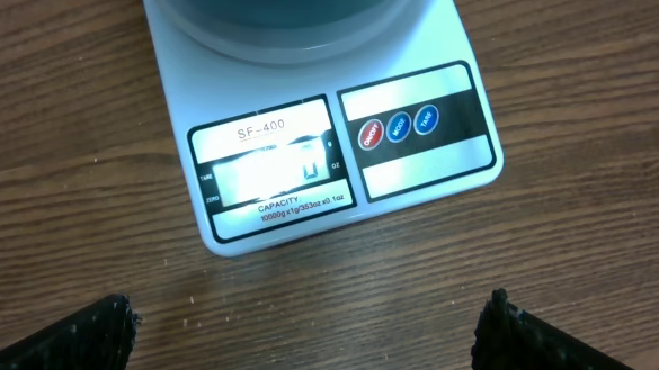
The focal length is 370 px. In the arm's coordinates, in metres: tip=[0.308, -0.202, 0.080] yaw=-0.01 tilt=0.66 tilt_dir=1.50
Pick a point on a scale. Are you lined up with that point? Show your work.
Scale: at (335, 129)
Where the gripper would land, going straight down: (301, 293)
Offset right in the image ≈ 0.014 m
Offset up in the image ≈ 0.077 m
Image right, in the arm's axes = (cos(yaw), sin(yaw)) = (cos(-0.01), sin(-0.01)) = (1.000, -0.010)
Image up, in the arm's axes = (-sin(yaw), cos(yaw)) = (0.010, 1.000)
Move = offset right × image right + offset up × image up = 0.014 × (1.000, -0.010) + 0.077 × (0.010, 1.000) = (0.015, 0.077) m
Goal = tip + move = (0.308, -0.202) + (0.015, 0.077) = (0.323, -0.125) m
Distance to move = √(0.015² + 0.077²) = 0.078 m
Lined up (within 0.02 m)? 0.078 ≥ 0.02, so no
